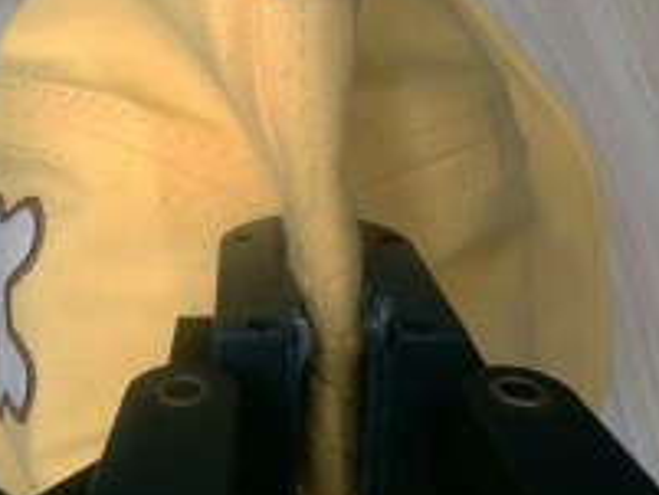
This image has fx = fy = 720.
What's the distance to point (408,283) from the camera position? ~0.092 meters
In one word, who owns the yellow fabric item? Unknown
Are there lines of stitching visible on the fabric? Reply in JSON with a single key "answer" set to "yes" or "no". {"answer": "yes"}
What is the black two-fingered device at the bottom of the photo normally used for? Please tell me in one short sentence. It is used for gripping and picking up objects.
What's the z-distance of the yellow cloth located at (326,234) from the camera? ~0.090 meters
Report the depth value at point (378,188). ~0.151 meters
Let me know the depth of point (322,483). ~0.091 meters
